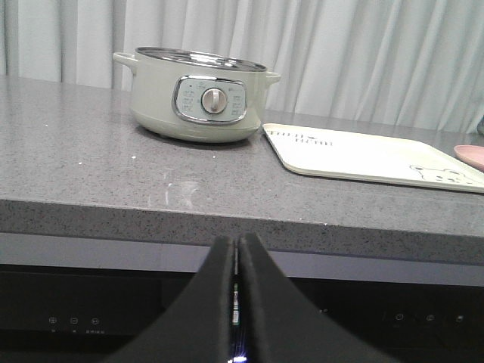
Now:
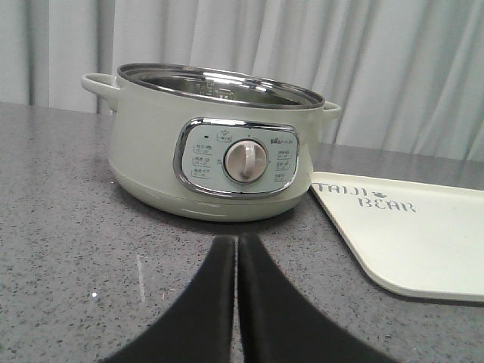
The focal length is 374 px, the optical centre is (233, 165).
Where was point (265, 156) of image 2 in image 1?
[225, 98]
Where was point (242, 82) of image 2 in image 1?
[216, 60]
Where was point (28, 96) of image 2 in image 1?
[59, 75]
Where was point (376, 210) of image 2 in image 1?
[306, 144]
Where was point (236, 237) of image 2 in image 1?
[211, 151]
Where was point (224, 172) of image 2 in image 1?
[201, 107]
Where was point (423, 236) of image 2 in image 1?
[330, 155]
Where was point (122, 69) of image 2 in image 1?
[138, 49]
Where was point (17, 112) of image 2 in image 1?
[54, 86]
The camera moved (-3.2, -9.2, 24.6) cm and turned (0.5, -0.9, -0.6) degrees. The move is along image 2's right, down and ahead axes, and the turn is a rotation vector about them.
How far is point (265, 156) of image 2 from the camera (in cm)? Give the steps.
In image 1: (225, 98)
Lens distortion: small
Without the rotation = (225, 98) rotated by (-0.5, 0.9, 0.6) degrees = (232, 101)
Shift in y = 101 - 156 = -55 px
Pixels from centre = 101 - 165 = -64 px
Depth = (focal length * move down - pixels from centre * move ahead) / shift = (374 * (-9.2) - (-64) * 24.6) / (-55) = (-3440.8 - (-1574.4)) / (-55) = -1866.4 / (-55) = 33.9 cm
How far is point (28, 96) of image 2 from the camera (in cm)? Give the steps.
In image 1: (59, 75)
Lens distortion: small
Without the rotation = (59, 75) rotated by (-0.5, 0.9, 0.6) degrees = (67, 77)
Shift in x = 67 - 28 = 39 px
Pixels from centre = 67 - 233 = -166 px
Depth = (focal length * move right - pixels from centre * move ahead) / shift = (374 * (-3.2) - (-166) * 24.6) / 39 = (-1196.8 - (-4083.6)) / 39 = 2886.8 / 39 = 74.0 cm
